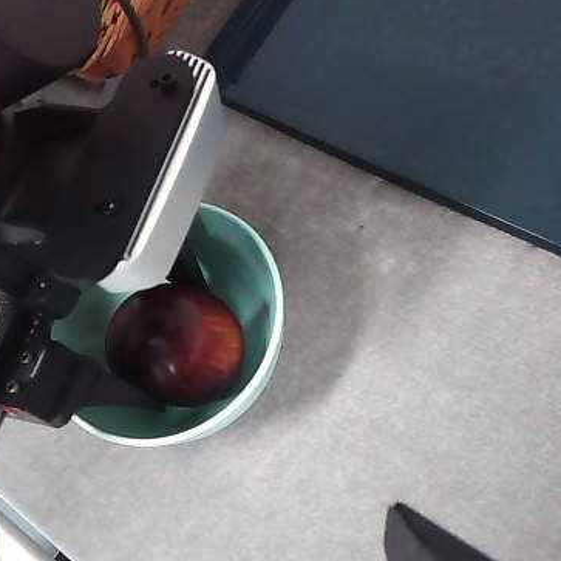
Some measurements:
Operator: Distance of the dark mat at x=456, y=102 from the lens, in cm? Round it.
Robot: ~36 cm
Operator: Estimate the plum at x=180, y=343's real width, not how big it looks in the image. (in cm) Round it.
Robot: ~7 cm
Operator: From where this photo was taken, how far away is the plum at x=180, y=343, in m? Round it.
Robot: ~0.31 m
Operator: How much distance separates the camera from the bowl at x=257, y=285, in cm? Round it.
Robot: ~33 cm
